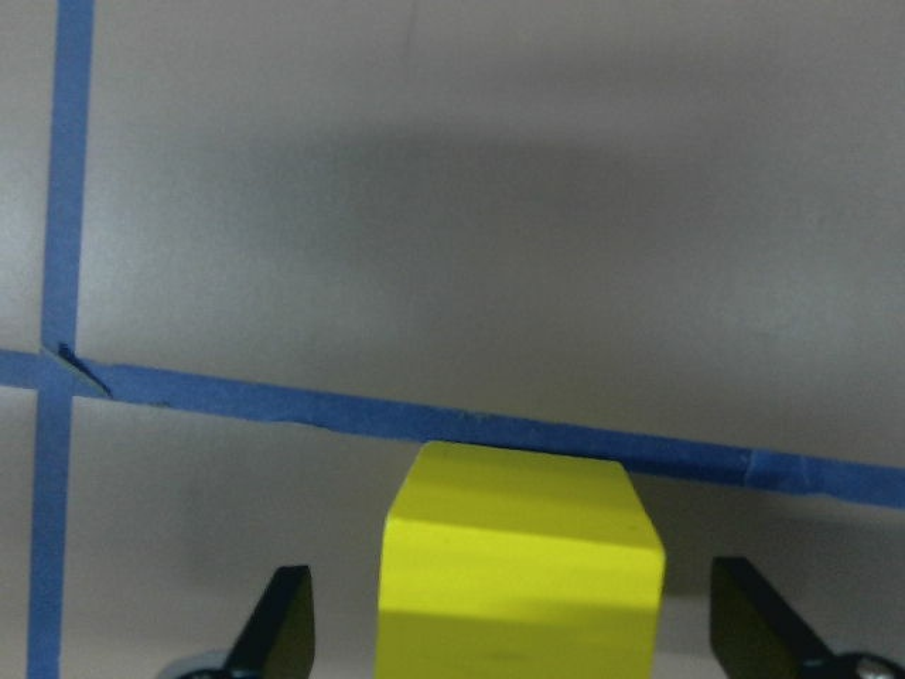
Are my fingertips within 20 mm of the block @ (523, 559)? Nope.
